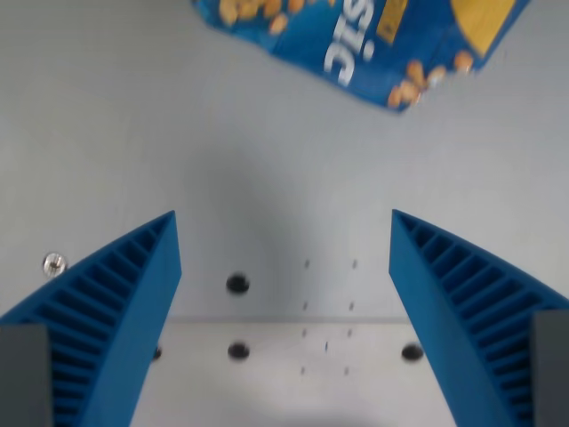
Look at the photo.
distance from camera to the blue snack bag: 321 mm
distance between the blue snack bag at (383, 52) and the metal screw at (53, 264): 278 mm
